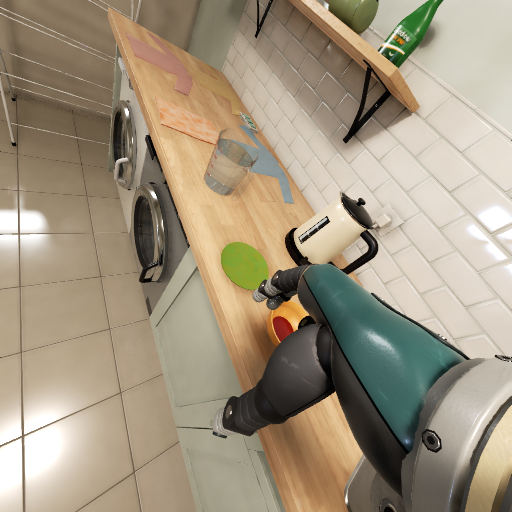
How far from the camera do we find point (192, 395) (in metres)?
0.732

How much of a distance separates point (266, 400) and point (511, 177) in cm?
81.7

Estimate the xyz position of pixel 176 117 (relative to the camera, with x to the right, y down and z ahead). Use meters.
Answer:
(-0.283, -0.493, 0.744)

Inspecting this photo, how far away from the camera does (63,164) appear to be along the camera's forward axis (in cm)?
141.1

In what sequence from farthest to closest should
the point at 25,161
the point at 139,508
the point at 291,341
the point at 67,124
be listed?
the point at 67,124, the point at 25,161, the point at 139,508, the point at 291,341

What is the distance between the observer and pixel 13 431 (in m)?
0.754

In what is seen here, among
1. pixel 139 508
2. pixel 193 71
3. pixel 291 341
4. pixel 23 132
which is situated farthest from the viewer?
pixel 23 132

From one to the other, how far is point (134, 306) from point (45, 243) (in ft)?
1.849

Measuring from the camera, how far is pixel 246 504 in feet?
1.730

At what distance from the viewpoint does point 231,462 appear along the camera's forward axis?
1.856 ft

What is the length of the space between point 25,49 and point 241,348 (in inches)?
90.89

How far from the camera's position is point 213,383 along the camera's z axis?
60.4 cm

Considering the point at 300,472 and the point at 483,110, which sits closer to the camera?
the point at 300,472

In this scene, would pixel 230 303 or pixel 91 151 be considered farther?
pixel 91 151

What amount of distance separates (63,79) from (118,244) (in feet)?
4.459

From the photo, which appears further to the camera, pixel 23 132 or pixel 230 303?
pixel 23 132

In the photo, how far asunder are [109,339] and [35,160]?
1.250 metres

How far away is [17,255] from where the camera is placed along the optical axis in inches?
40.36

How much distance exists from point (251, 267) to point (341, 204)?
29.6 centimetres

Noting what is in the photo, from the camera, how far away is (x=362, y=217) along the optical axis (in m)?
0.554

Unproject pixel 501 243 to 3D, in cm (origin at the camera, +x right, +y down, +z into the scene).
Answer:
(64.7, -3.3, 55.2)

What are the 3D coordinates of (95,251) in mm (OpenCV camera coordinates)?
(-940, -26, 1225)

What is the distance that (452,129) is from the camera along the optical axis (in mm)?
601
